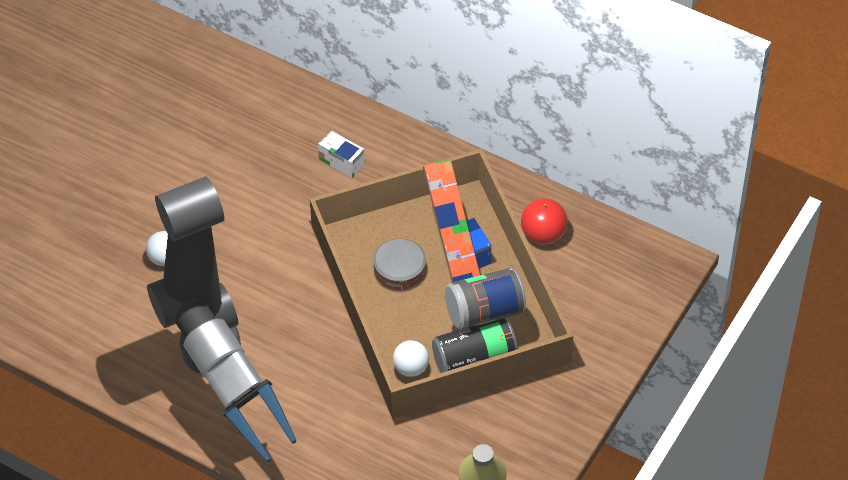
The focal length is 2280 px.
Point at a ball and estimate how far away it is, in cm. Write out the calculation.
Pixel: (410, 358)
Opposite edges: (393, 358), (428, 358)
Size in pixels = 428 - 393 = 35 px
Physical size ≈ 5.5 cm
Depth = focal length * physical size / size in pixels = 2280 * 5.5 / 35 = 358.3 cm
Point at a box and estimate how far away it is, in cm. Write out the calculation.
Pixel: (451, 220)
Opposite edges: (436, 162), (466, 278)
Size in pixels = sqrt((466 - 436)^2 + (278 - 162)^2) = 120 px
Physical size ≈ 19.1 cm
Depth = focal length * physical size / size in pixels = 2280 * 19.1 / 120 = 362.9 cm
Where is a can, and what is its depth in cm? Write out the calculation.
Pixel: (485, 298)
Opposite edges: (447, 308), (523, 289)
Size in pixels = sqrt((523 - 447)^2 + (308 - 289)^2) = 78 px
Physical size ≈ 12.3 cm
Depth = focal length * physical size / size in pixels = 2280 * 12.3 / 78 = 359.5 cm
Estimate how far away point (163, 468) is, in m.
4.405
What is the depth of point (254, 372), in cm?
341.6
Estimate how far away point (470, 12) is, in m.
3.671
